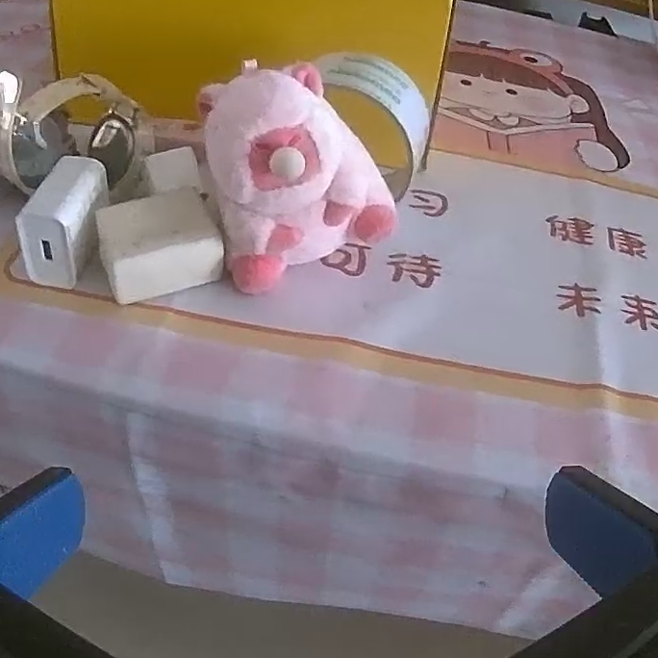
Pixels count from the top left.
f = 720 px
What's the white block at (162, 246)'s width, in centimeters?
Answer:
5.4 cm
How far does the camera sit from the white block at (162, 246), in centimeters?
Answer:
31.2 cm
